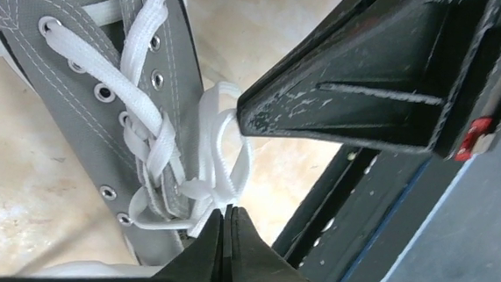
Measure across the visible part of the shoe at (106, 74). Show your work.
Physical span ~ 7.6 cm
Opposite edges: (51, 113), (187, 19)
Span in pixels = sqrt((187 - 51)**2 + (113 - 19)**2) = 165 px
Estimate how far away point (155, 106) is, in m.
0.158
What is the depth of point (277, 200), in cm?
29.7
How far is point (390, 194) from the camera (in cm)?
35.6
